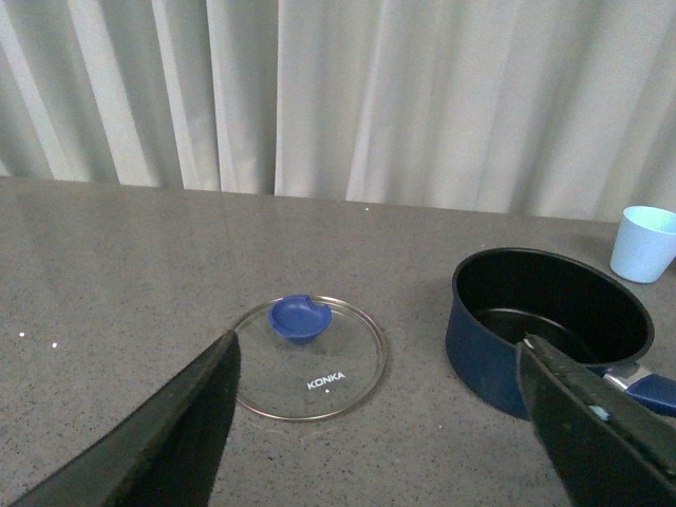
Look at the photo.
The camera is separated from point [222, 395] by 0.09 metres.
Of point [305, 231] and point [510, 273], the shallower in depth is point [510, 273].
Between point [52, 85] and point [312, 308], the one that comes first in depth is point [312, 308].
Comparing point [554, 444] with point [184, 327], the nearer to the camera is point [554, 444].
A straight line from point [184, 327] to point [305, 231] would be 0.26 metres long.
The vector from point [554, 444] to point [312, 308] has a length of 0.34 metres.
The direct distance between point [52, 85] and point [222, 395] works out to 0.82 metres.
